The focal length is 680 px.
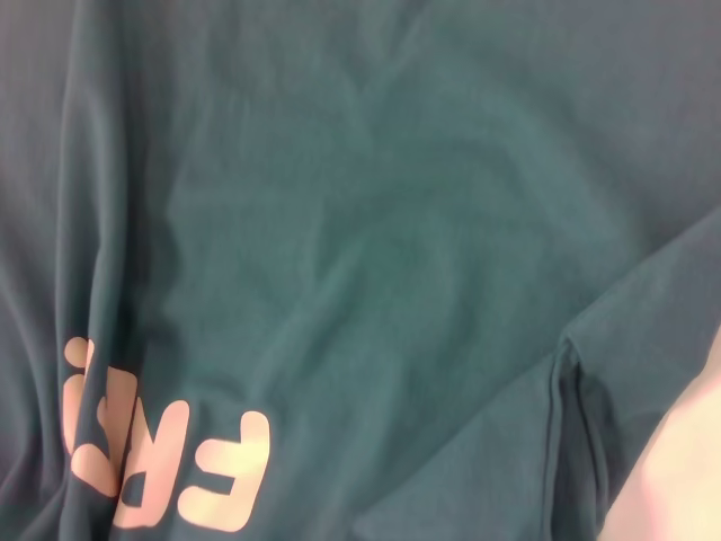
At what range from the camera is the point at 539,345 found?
0.241 m

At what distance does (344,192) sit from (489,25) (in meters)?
0.088

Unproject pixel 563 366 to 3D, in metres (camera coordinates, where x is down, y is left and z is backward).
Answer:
(0.032, -0.066, -0.231)

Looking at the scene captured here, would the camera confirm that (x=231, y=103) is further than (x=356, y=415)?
Yes

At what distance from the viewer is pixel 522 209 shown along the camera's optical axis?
0.255 metres

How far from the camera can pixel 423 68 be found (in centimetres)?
28.1

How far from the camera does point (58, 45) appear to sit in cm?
35.1

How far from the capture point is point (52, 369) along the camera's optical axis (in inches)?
11.88

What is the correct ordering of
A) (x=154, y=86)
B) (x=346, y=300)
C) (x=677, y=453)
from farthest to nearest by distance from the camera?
(x=154, y=86)
(x=346, y=300)
(x=677, y=453)

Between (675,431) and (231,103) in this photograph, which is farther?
(231,103)

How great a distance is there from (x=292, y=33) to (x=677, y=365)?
20.9 cm

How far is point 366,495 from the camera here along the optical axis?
245mm

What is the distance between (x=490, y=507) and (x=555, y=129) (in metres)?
0.139

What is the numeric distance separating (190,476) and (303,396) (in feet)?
0.183

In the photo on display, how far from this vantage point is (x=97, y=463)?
0.864 feet

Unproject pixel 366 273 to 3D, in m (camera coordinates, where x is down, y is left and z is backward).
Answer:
(0.000, 0.000, -0.268)

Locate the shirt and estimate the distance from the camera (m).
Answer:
(339,225), 0.277 m

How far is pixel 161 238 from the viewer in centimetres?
30.1
